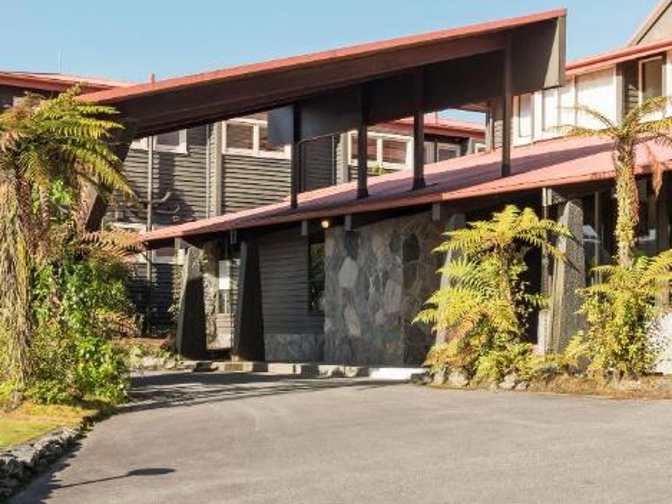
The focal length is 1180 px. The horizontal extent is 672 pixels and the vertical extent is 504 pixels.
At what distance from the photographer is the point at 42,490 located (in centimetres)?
1022

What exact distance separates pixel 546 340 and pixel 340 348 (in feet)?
23.9

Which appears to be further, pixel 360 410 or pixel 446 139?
pixel 446 139

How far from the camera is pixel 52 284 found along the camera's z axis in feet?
55.4

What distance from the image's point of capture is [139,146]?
38.0 metres

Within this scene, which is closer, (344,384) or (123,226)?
(344,384)

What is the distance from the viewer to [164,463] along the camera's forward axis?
11.5m

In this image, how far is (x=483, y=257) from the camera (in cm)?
2041

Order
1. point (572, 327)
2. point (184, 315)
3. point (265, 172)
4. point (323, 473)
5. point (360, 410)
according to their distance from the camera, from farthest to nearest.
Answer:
point (265, 172)
point (184, 315)
point (572, 327)
point (360, 410)
point (323, 473)

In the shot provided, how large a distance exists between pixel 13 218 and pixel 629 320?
350 inches

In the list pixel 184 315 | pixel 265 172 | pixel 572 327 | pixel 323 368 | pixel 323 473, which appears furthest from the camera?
pixel 265 172

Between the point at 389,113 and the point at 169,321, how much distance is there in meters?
13.7

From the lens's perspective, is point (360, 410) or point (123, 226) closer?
point (360, 410)

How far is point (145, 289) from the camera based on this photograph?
3739cm

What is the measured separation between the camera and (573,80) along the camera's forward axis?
88.3 feet

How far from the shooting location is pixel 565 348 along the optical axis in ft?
63.5

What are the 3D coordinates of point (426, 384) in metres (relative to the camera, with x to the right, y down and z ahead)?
(1.58, 2.31, 20.60)

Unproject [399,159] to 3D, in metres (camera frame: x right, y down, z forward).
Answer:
(2.24, -3.28, 41.78)

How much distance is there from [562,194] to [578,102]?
23.3ft

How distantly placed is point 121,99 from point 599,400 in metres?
8.50

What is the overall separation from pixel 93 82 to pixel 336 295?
12632 mm

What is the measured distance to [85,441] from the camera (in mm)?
13415

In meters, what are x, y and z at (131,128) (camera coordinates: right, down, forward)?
(-3.31, -2.01, 19.15)
